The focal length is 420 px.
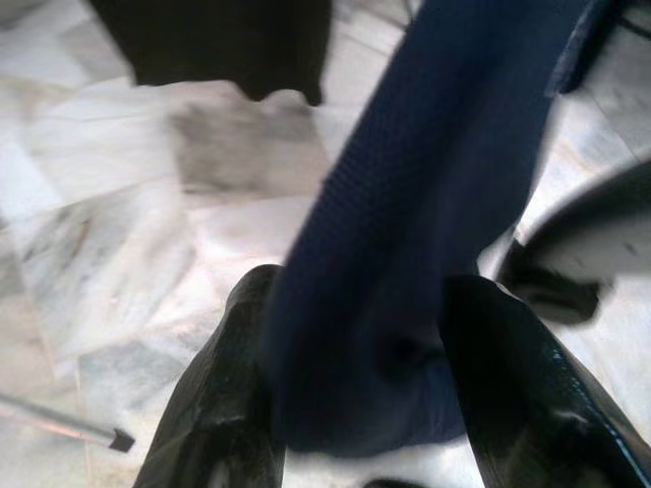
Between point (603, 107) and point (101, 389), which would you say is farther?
point (603, 107)

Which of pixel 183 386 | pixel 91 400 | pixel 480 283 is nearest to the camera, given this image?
pixel 183 386

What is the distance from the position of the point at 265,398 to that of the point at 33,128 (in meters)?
1.150

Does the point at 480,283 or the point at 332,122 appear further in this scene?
the point at 332,122

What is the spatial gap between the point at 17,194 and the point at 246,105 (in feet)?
1.746

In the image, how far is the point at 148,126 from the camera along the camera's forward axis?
94.5 centimetres

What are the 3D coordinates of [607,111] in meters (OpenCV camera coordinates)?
(0.675, -0.326, 1.004)

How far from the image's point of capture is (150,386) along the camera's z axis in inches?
29.04

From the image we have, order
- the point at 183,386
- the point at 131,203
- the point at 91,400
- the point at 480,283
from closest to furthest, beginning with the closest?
the point at 183,386 < the point at 480,283 < the point at 91,400 < the point at 131,203

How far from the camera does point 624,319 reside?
0.790m

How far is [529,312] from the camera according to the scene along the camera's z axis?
73 millimetres

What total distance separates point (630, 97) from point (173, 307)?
3.852ft

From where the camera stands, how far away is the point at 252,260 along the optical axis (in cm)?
82.4

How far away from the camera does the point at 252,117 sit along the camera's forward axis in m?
0.951

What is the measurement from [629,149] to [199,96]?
1.019m

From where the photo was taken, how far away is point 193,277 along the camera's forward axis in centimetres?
81.5

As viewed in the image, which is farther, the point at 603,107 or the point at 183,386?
the point at 603,107

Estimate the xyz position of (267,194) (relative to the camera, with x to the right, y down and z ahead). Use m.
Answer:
(-0.135, -0.106, 0.876)

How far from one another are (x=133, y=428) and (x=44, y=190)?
0.547m

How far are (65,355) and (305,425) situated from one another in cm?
87.0

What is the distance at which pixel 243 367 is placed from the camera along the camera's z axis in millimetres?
61

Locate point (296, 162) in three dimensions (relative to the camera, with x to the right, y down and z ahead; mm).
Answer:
(-75, -181, 905)

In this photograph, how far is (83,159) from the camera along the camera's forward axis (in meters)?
0.915
